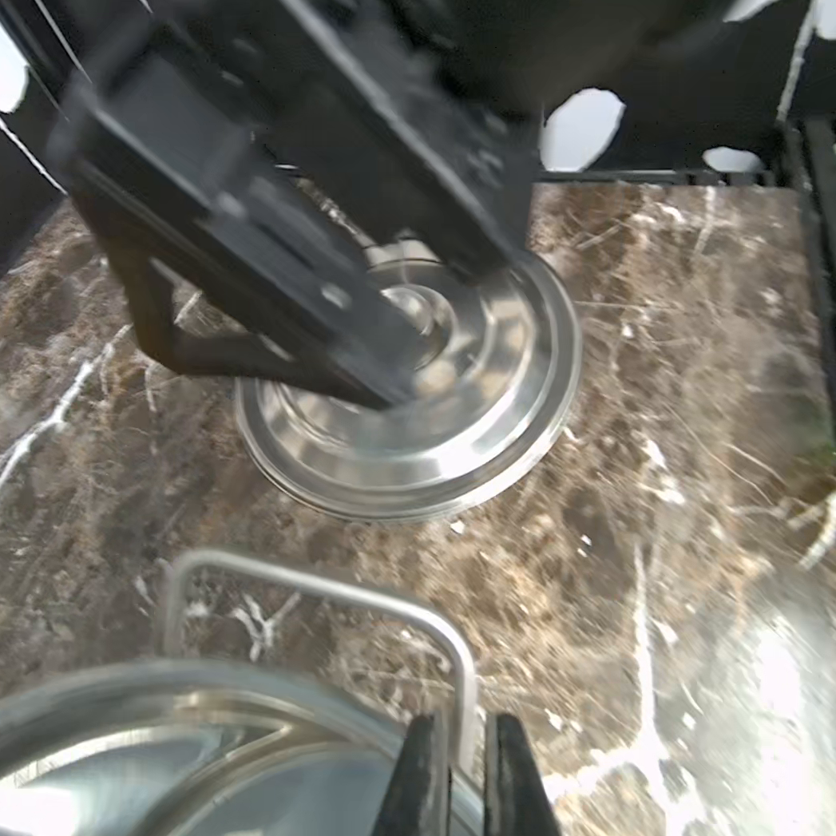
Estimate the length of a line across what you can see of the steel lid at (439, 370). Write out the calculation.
True span ≈ 25.2 cm
Edges: (306, 502), (546, 265)
Span in the image = √((546 − 306)² + (502 − 265)²) = 337 px
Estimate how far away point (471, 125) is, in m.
0.099
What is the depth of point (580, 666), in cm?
29.2
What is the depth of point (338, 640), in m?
0.312
